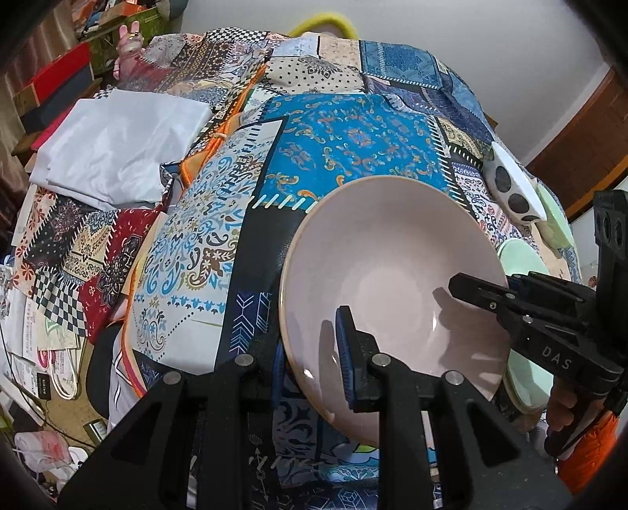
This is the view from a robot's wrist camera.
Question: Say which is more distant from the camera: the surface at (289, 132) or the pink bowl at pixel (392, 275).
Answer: surface at (289, 132)

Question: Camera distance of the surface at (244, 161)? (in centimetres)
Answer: 21.5

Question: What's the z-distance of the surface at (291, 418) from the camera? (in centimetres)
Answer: 11.4

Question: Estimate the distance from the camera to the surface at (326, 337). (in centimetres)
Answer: 11.7

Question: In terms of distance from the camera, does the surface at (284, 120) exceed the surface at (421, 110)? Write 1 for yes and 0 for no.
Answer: 0

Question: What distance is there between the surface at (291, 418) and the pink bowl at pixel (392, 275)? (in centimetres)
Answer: 11.1

